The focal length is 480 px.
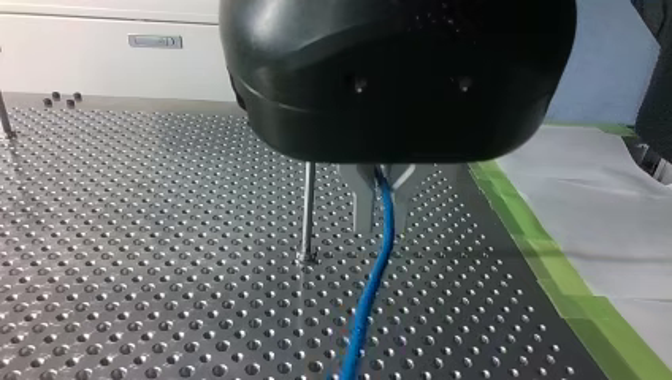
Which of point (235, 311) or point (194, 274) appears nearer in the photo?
point (235, 311)

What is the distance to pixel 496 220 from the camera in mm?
493

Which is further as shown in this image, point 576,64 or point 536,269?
point 576,64

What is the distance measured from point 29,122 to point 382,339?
0.54 meters

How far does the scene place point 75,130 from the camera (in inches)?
23.56

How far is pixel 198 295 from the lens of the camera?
14.11 inches

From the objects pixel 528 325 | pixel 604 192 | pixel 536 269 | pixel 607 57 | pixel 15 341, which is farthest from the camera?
pixel 607 57

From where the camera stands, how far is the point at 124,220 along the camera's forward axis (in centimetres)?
43.6

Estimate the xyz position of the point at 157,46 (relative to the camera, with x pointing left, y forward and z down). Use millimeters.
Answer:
(423, 1115, -366)

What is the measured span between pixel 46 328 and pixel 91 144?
309 mm

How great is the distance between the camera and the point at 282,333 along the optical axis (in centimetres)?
33.3

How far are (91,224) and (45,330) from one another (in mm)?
130

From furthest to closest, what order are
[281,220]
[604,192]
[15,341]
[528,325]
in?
[604,192], [281,220], [528,325], [15,341]

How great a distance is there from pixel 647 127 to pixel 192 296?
0.76 m

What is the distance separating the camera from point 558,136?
2.425ft

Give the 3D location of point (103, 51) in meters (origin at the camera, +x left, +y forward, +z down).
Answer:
(0.543, 1.105, -0.352)

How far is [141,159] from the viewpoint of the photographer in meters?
0.54

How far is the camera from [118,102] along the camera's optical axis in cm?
69.6

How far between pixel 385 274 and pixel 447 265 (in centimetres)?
5.9

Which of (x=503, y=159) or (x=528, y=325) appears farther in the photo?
(x=503, y=159)

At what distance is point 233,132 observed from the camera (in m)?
0.64

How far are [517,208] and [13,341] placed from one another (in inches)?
18.12

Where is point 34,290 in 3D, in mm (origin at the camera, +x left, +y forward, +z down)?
(225, 353, 63)
